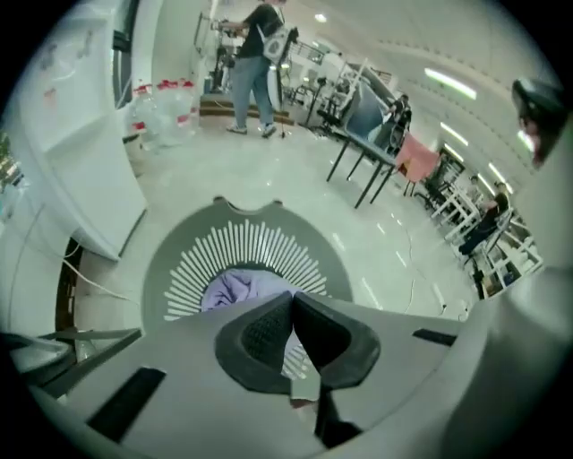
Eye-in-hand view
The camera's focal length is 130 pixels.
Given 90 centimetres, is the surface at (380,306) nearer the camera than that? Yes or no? yes
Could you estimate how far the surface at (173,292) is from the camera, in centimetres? The surface at (173,292) sits about 19.4 centimetres away.
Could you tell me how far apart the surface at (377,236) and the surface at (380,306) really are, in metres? About 0.496 metres, straight-line.
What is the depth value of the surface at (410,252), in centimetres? Maybe 88.4 centimetres.
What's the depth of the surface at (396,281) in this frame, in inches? About 26.0 inches.
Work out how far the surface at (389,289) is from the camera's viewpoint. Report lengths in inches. Estimated at 24.1 inches.
